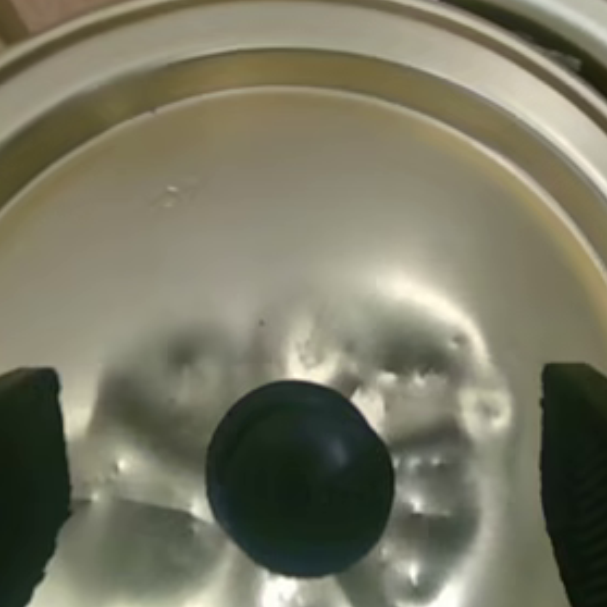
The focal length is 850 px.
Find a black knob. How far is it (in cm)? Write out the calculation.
Pixel: (301, 477)
Edge pixels: (234, 404), (364, 553)
Size in the image = √((364 - 234)² + (553 - 404)²) = 198 px
Real size ≈ 2.9 cm
Depth = focal length × real size / size in the image = 850 × 2.9 / 198 = 12.4 cm
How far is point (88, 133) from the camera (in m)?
0.151
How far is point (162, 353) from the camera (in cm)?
14.7
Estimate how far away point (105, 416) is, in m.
0.146
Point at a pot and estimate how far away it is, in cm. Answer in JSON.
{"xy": [392, 168], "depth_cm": 15.7}
